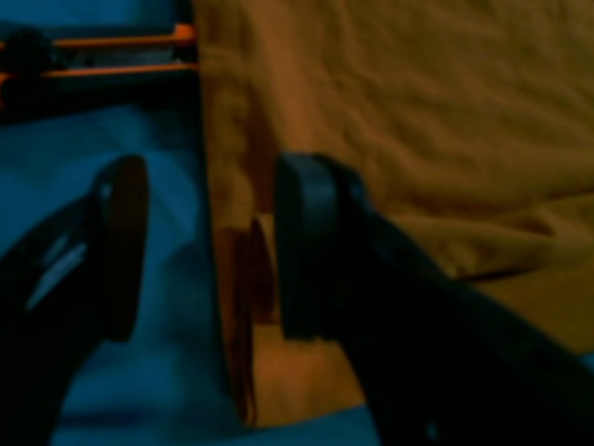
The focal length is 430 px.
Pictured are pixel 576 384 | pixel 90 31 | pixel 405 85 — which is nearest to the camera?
pixel 576 384

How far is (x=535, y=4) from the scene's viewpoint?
0.273 m

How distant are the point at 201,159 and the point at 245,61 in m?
0.051

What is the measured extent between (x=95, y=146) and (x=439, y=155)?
17.8 cm

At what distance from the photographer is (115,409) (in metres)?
0.187

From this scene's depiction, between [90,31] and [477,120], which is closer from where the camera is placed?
[90,31]

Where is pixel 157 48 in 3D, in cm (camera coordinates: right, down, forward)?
(-6.8, -8.5, 20.1)

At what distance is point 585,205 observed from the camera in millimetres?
260

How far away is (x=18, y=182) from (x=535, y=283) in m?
0.270

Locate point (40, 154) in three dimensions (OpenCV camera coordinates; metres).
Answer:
(-0.122, -0.033, 0.188)

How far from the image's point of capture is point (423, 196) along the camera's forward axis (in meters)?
0.239

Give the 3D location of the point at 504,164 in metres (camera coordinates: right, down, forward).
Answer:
(0.110, -0.031, 0.254)

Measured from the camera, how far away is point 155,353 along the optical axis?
195mm

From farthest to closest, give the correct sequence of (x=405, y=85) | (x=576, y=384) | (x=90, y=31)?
1. (x=405, y=85)
2. (x=90, y=31)
3. (x=576, y=384)

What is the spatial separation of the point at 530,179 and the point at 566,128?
41 mm

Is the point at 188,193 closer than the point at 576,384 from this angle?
No

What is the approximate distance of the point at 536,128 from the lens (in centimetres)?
26.4

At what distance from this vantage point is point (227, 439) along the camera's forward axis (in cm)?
20.1

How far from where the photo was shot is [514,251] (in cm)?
23.9

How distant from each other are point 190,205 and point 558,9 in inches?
9.56

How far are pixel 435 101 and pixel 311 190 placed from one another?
0.185m

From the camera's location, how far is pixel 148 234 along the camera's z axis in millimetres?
200

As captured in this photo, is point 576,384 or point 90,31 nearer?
point 576,384
